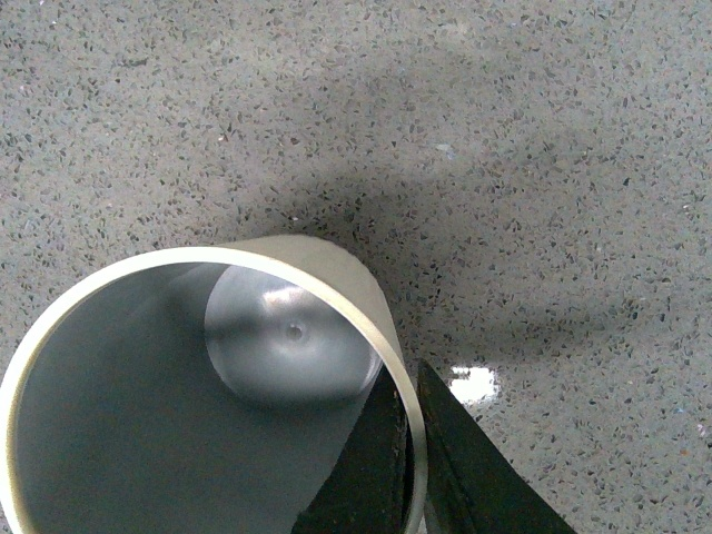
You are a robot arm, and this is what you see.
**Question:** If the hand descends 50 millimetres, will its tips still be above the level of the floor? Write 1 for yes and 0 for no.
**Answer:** 1

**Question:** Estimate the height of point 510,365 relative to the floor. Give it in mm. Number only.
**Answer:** 0

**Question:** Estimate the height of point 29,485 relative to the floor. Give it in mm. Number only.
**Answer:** 103

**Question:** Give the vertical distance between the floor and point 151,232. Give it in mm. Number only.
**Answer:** 0

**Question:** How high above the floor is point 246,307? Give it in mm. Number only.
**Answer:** 17

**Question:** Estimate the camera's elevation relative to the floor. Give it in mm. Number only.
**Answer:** 178

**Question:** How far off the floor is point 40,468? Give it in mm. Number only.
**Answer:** 100

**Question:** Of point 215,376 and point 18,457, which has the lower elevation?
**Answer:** point 215,376

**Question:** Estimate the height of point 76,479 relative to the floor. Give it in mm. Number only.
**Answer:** 93

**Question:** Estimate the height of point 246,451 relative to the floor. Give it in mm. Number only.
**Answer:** 42

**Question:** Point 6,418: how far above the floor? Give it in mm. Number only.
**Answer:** 107

